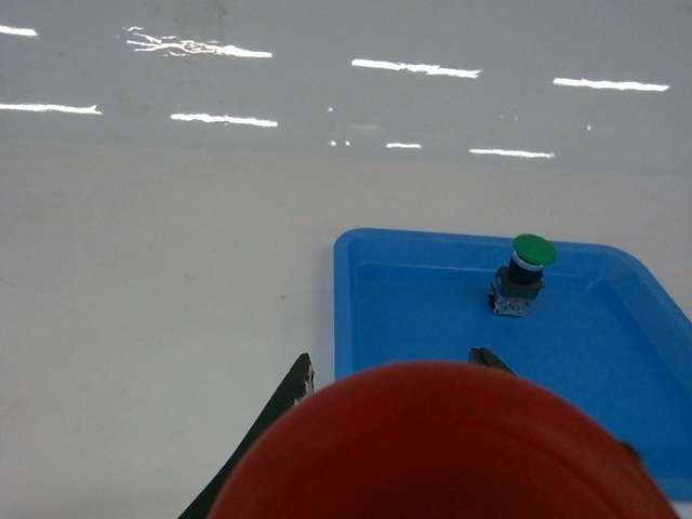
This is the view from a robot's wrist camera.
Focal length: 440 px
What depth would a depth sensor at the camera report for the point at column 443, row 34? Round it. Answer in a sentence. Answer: Seen from the camera, the point at column 443, row 34 lies at a depth of 0.59 m.
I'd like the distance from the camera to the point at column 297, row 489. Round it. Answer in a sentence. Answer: The camera is separated from the point at column 297, row 489 by 0.06 m.
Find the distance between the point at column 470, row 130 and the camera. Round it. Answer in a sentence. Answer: The point at column 470, row 130 appears at a camera distance of 0.64 m.
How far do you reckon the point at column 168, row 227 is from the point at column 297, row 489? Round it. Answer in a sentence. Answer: Going straight from the point at column 168, row 227 to the point at column 297, row 489 covers 0.46 m.
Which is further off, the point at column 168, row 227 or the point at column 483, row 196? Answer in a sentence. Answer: Ranking the point at column 168, row 227 and the point at column 483, row 196 by depth, the farther comes out as the point at column 483, row 196.
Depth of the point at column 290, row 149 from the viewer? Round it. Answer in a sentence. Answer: Seen from the camera, the point at column 290, row 149 lies at a depth of 0.62 m.
